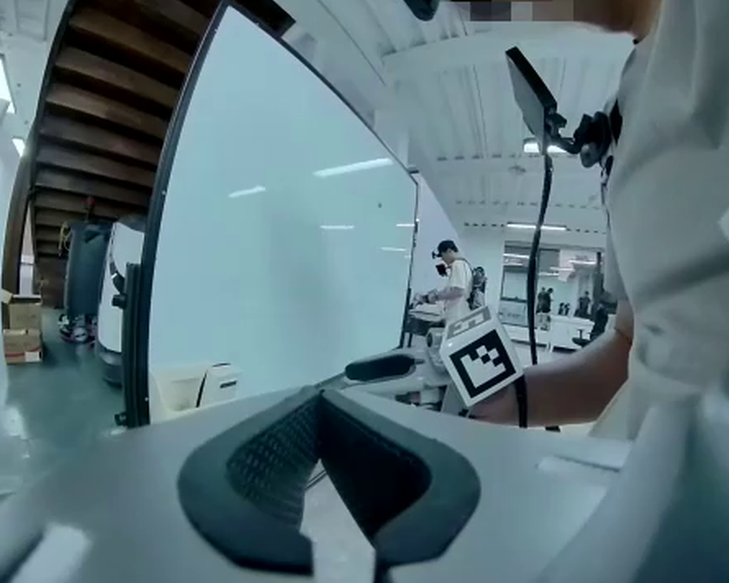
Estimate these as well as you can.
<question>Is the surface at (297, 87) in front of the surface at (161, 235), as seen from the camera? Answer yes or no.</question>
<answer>no</answer>
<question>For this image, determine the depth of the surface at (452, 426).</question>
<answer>It's 0.081 meters away.</answer>
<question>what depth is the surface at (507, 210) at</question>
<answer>4.413 meters or so.</answer>
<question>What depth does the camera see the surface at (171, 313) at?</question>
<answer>0.329 meters from the camera.</answer>
